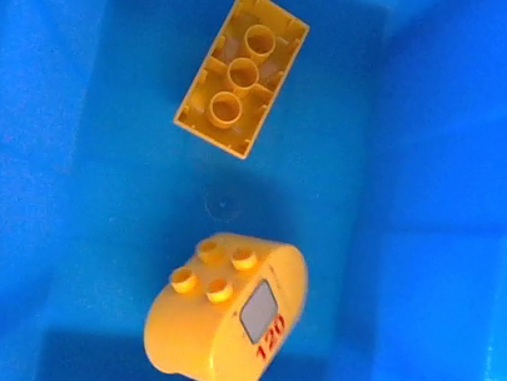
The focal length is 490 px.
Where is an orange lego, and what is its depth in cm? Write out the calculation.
Location: (227, 104)
Edges: (208, 141), (278, 7)
Apparent size = sqrt((278 - 208)^2 + (141 - 7)^2) = 151 px
Actual size ≈ 6.3 cm
Depth = focal length * actual size / apparent size = 490 * 6.3 / 151 = 20.4 cm
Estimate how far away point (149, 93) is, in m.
0.210
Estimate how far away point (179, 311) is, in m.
0.170
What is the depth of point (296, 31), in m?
0.208
